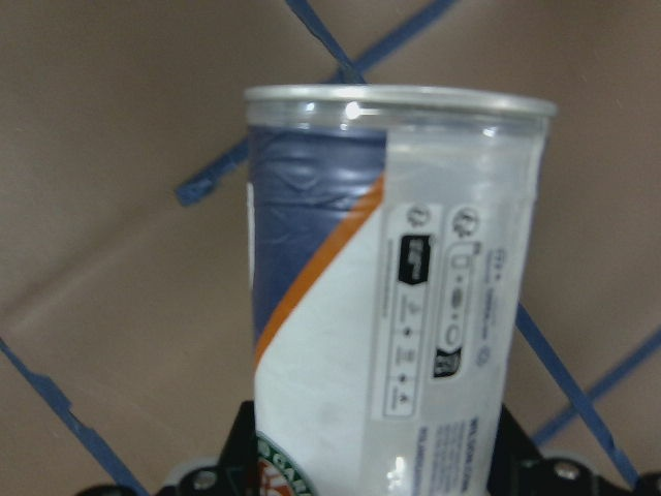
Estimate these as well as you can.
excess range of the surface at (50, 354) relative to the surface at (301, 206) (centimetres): 15.5
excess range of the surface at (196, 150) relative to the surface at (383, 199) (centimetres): 16.4
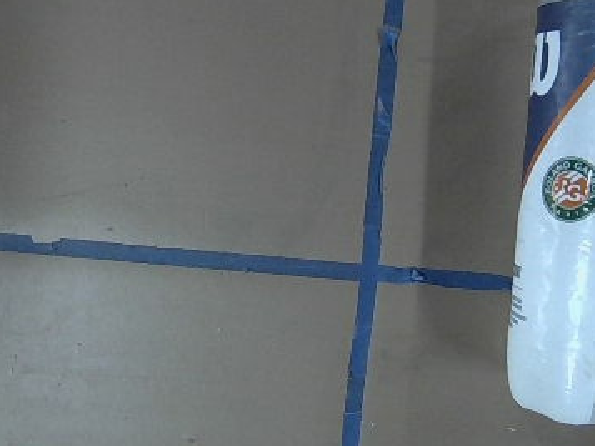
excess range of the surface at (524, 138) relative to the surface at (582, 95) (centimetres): 6.8
